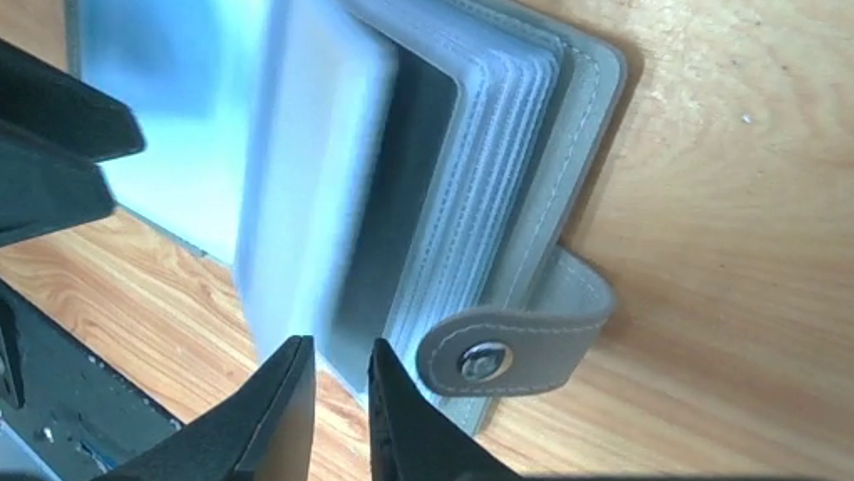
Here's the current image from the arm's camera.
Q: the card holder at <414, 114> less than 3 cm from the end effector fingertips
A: no
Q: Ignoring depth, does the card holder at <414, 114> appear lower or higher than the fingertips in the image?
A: higher
